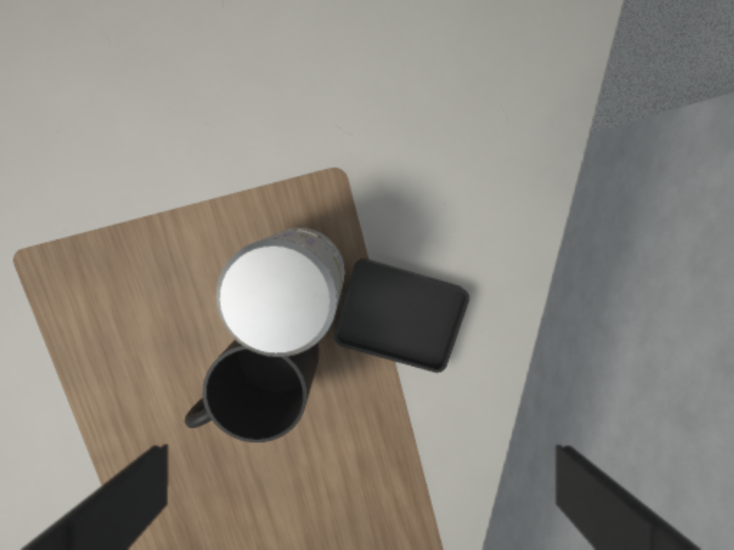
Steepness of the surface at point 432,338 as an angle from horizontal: 0°
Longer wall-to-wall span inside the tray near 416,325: 0.093 meters
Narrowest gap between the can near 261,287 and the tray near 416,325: 0.005 meters
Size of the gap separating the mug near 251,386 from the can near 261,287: 0.003 meters
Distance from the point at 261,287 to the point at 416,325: 0.161 meters
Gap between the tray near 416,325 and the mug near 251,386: 0.017 meters
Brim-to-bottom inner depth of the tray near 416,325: 0.011 meters
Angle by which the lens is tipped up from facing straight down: 10°
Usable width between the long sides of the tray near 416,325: 0.070 meters
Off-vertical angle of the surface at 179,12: 90°
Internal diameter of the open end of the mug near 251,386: 0.067 meters
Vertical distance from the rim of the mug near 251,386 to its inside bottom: 0.077 meters
